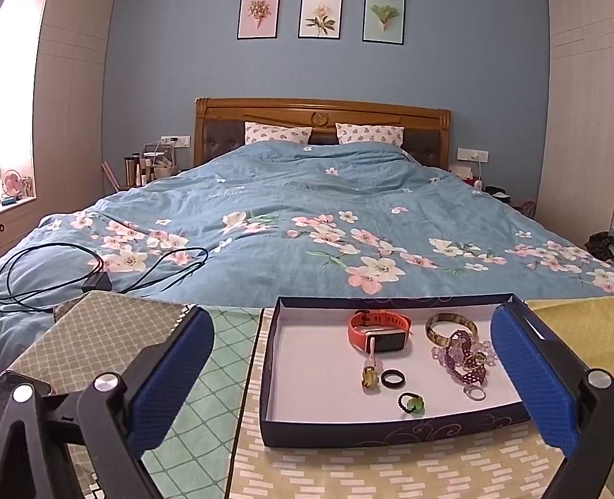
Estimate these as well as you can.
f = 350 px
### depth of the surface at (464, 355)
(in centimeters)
About 32.0 centimeters from the camera.

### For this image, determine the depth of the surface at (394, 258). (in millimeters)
Somewhere near 743 millimeters.

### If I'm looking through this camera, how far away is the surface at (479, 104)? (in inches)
It's roughly 84.7 inches from the lens.

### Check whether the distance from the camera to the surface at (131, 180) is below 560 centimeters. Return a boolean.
True

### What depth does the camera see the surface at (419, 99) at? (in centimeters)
Its depth is about 218.9 centimeters.

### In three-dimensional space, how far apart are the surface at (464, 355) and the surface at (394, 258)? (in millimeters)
Best guess: 434 millimeters.

